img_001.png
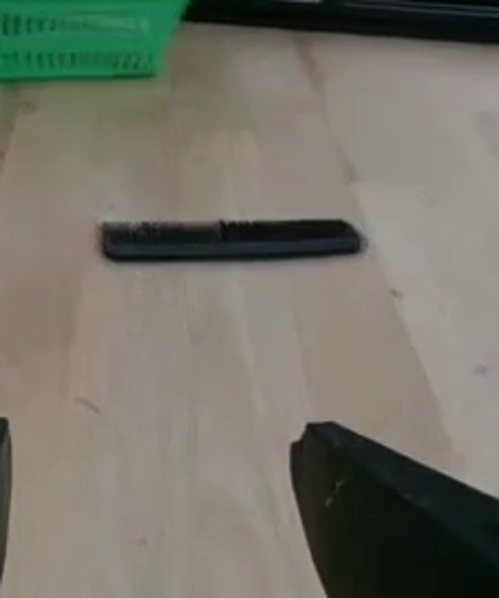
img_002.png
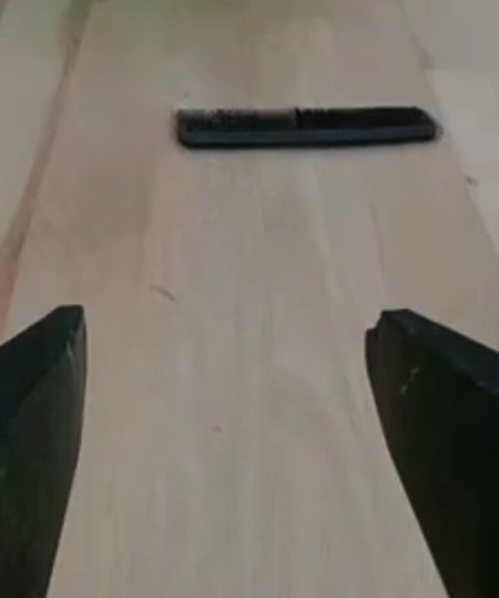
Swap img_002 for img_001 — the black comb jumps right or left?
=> Left.
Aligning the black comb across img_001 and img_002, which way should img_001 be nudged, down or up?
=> Up.
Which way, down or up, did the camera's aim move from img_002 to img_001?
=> Up.
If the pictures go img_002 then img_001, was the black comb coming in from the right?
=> Yes.
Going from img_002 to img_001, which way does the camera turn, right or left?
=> Right.
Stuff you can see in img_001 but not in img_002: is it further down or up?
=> Up.
